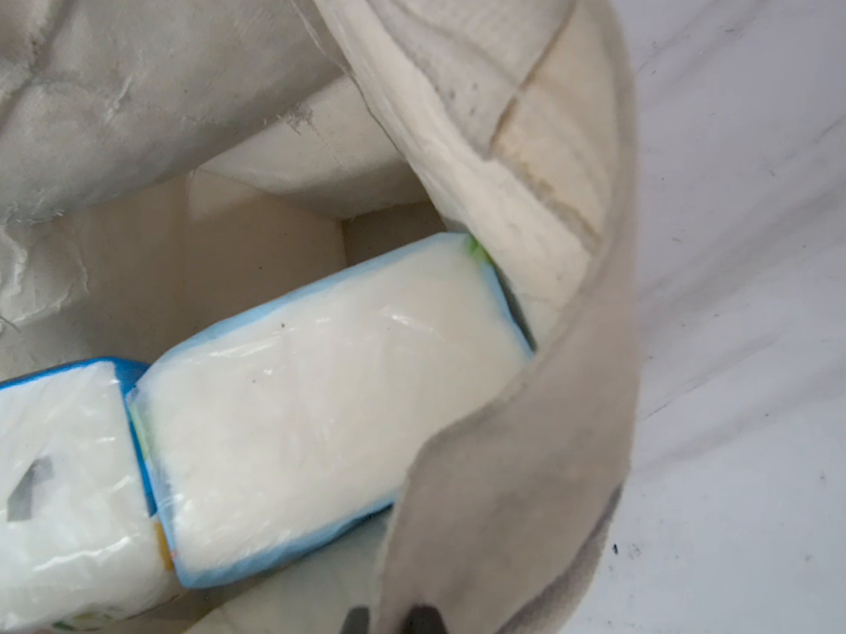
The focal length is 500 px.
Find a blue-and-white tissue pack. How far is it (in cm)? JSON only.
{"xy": [289, 413], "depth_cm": 12.1}
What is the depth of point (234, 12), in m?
0.14
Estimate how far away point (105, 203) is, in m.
0.21
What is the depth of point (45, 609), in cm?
12.3
